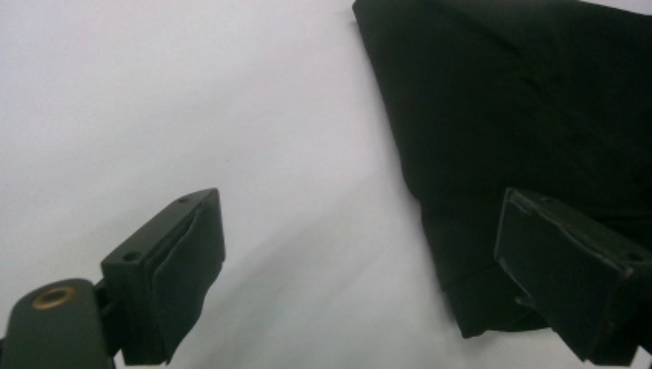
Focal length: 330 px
the surface at 609,146 z-depth	173 mm
range to the surface at 28,111	149 mm
depth order the surface at 211,254 vs the cloth at 525,116 - farther	the cloth at 525,116
the surface at 339,129 z-depth	172 mm
